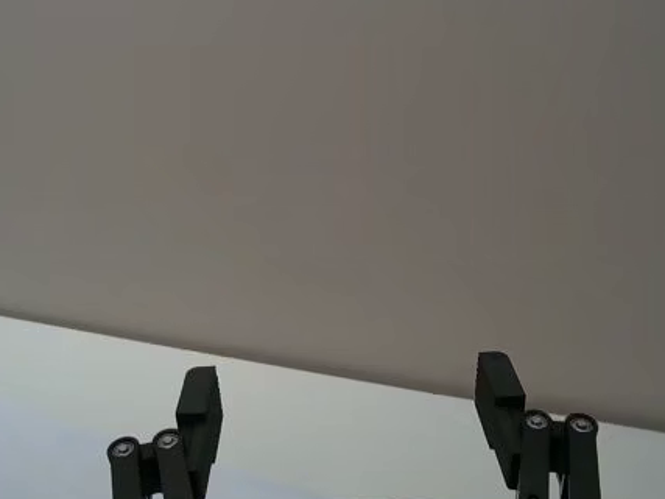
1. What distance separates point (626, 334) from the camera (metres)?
Looks like 0.398 metres.
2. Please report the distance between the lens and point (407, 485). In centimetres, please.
Roughly 37.9 centimetres from the viewpoint.
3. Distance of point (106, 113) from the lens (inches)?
Estimated at 16.3 inches.
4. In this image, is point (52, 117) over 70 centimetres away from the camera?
no
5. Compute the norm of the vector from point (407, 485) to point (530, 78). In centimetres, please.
Roughly 25.0 centimetres in a straight line.
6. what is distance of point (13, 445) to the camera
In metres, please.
Its depth is about 0.393 metres.
